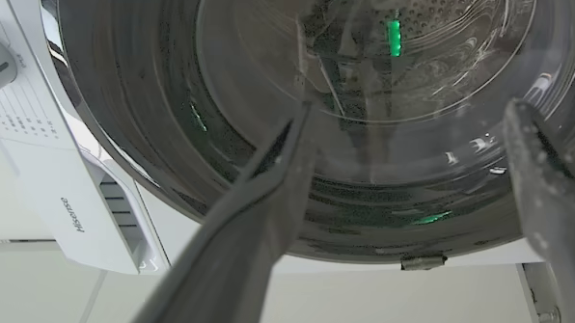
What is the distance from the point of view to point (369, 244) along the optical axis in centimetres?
49.6

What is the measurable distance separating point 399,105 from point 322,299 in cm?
96.4

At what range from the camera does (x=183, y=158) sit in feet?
1.41

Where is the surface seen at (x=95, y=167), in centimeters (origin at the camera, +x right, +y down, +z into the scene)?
(-17.3, 0.2, 50.0)

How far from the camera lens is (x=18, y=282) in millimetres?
1408

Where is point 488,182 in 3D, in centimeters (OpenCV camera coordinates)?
(19.1, 2.3, 43.9)

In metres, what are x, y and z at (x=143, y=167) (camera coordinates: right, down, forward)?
(-0.113, 0.002, 0.429)

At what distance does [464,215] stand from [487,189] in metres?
0.04

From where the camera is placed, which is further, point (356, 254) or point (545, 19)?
point (356, 254)

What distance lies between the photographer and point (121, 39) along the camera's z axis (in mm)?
344

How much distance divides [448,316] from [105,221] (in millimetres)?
987

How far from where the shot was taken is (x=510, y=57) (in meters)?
0.39

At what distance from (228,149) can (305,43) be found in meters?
0.11

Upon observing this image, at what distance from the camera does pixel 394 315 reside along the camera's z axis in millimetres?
1277

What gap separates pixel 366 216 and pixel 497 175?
0.443 ft

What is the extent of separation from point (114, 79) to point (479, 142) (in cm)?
31.4

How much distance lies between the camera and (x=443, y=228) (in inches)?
18.62

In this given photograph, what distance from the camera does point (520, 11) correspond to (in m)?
0.34

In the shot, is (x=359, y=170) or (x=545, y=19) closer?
(x=545, y=19)

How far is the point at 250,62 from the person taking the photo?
0.41 m
